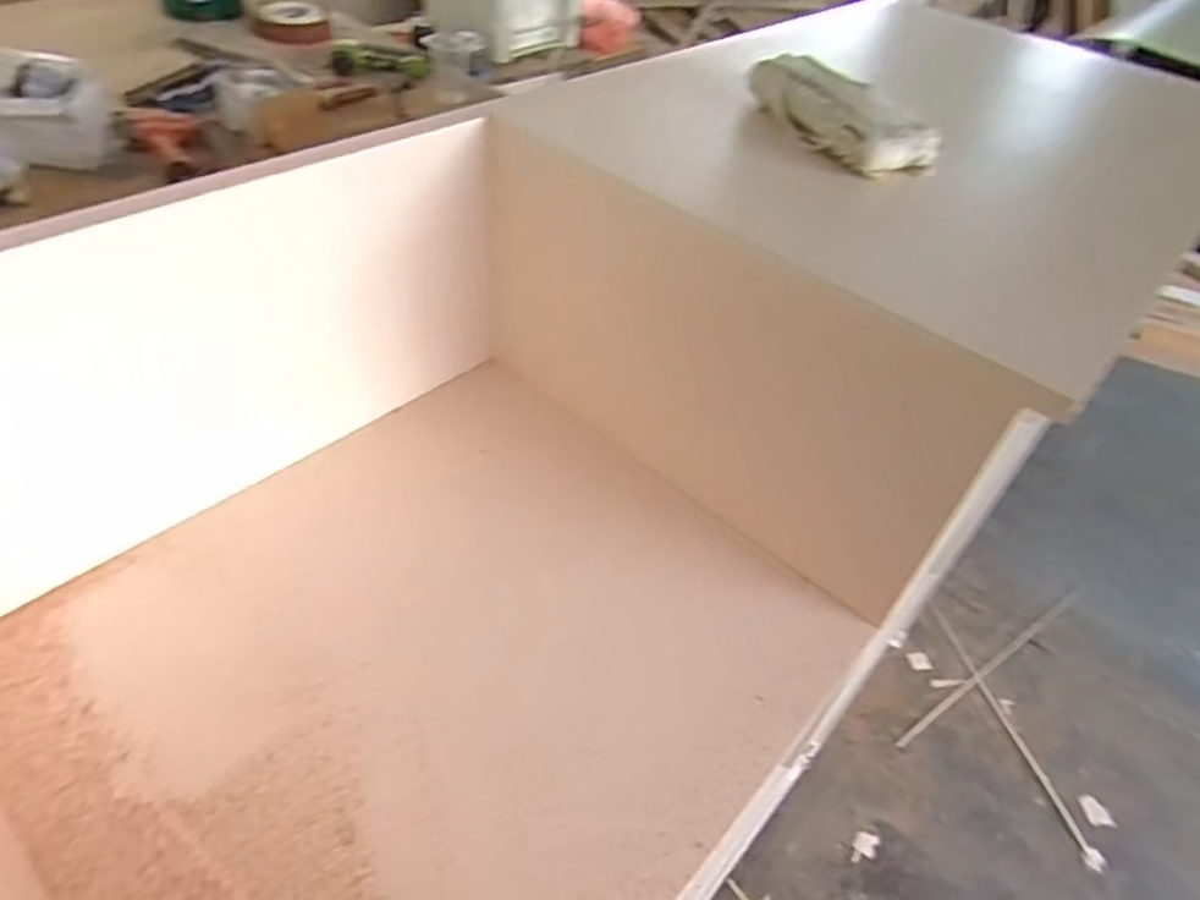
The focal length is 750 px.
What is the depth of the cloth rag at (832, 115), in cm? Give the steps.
Opposite edges: (754, 63), (928, 169)
True span ≈ 19.1 cm
Span in pixels = √((928 - 754)² + (169 - 63)²) = 204 px
Depth = focal length × true span / span in pixels = 750 × 19.1 / 204 = 70.2 cm
